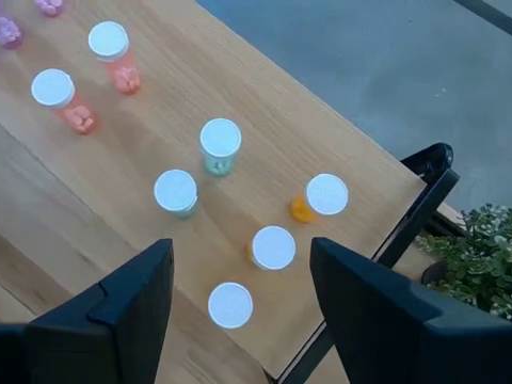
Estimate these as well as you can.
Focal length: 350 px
Operator: Which direction, left or right in the image, do you nudge the white cap near column 230, row 302 to move it nearer the bottle near column 109, row 41?
1. right
2. left
Robot: 2
Operator: Scanning this photo from bottom to top, which of the white cap near column 230, row 302 or the bottle near column 109, row 41 do you reach last?
1. the white cap
2. the bottle
Robot: 2
Operator: Say the bottle near column 109, row 41 is blown rightward. Does it drift toward the middle or the edge of the image?
1. the middle
2. the edge
Robot: 1
